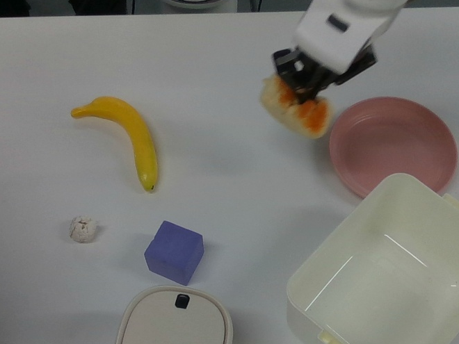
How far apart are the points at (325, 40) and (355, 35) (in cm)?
3.0
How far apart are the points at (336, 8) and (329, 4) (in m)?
0.008
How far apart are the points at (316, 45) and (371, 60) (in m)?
0.17
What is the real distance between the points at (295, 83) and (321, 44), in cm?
16.1
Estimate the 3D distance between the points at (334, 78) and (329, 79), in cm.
0.5
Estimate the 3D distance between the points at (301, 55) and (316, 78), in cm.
5.0
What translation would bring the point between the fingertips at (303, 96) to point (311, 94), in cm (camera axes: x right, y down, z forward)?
0.8, 0.2, -1.6
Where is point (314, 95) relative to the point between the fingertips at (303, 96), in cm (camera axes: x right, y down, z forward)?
1.2, 0.4, -2.0
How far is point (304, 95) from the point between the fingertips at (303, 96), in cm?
2.6
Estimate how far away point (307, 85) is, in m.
0.77
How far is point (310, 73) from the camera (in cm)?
74.2
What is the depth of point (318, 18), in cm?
59.8
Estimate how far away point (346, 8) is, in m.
0.60
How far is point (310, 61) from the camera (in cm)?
71.8
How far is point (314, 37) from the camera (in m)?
0.60
